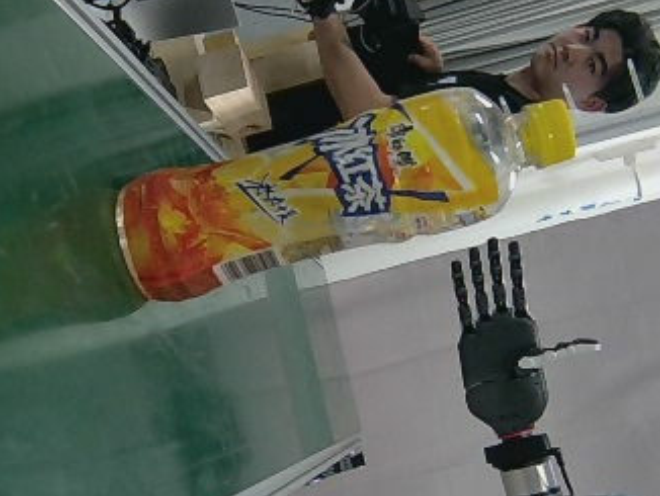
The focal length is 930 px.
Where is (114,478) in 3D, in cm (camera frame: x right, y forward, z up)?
(-8.2, 34.8, -8.8)

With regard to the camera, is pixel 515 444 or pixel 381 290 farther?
pixel 381 290

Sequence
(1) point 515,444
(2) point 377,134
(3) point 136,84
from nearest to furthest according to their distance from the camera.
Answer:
(2) point 377,134 < (3) point 136,84 < (1) point 515,444

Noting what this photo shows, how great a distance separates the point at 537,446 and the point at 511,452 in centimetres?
3.5

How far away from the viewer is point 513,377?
1.264m

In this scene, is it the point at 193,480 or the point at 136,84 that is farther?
the point at 136,84

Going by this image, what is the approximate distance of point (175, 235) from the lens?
429mm

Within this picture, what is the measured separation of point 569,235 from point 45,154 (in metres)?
1.377

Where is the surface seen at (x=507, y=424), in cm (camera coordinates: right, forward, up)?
(23.9, 126.6, -23.8)

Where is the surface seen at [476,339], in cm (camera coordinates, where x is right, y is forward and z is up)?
(20.0, 128.8, -12.5)

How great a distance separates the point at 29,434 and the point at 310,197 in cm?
18.3

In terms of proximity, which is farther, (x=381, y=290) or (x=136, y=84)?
(x=381, y=290)

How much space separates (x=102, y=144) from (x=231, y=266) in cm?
8.6

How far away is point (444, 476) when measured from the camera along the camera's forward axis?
62.64 inches

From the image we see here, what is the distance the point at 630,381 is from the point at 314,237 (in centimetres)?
127.5

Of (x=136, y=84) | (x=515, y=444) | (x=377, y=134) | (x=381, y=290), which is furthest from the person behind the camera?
(x=381, y=290)

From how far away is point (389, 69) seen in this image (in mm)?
2087

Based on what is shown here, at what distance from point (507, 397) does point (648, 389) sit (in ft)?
1.407

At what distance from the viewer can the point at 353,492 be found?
1.601 meters

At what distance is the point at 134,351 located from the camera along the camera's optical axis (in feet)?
1.349

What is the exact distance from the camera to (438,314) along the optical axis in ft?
5.389

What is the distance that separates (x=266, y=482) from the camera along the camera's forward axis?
2.131 feet

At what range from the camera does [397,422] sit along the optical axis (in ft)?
5.295
